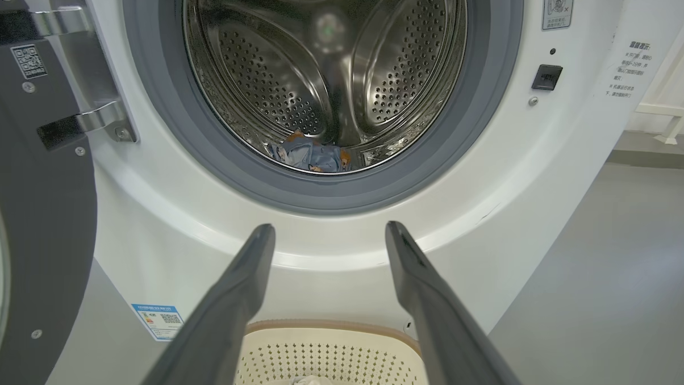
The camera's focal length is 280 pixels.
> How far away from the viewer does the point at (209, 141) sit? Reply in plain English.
Roughly 27.6 cm.
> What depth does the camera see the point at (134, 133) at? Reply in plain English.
25.8 cm, roughly.
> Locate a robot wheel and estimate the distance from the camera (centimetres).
I'd need a view that shows the robot wheel, and this one doesn't.
